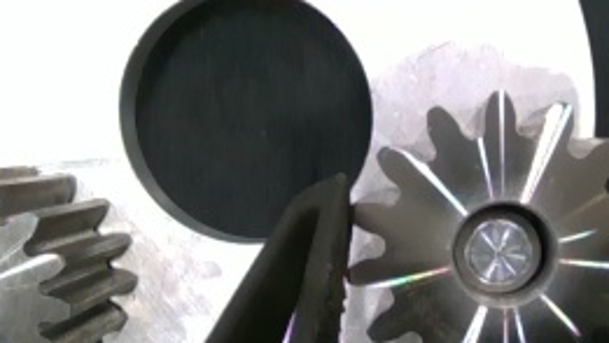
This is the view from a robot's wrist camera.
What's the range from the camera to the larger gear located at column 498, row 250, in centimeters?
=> 11.4 centimeters.
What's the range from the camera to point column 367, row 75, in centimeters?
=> 15.1 centimeters.
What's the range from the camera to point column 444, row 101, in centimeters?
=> 14.8 centimeters.
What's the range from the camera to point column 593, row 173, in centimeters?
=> 11.2 centimeters.
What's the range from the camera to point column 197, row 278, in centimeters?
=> 16.0 centimeters.
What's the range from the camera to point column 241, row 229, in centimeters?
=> 16.4 centimeters.
